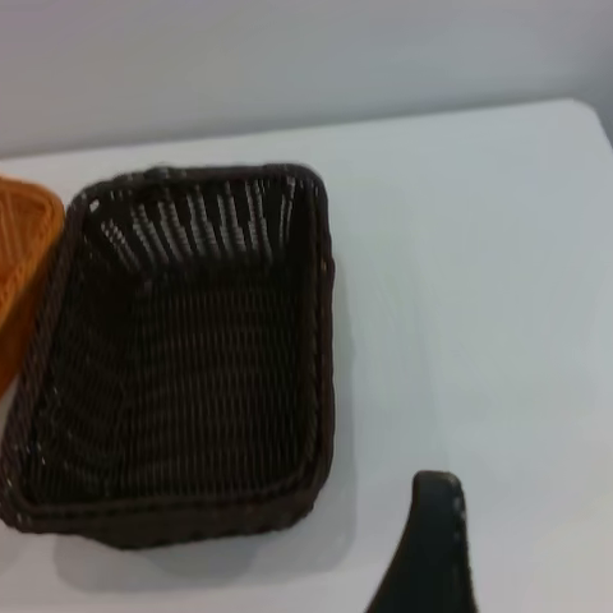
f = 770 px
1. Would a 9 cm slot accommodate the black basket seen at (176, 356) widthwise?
Nope
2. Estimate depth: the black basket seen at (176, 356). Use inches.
Approximately 23.9 in
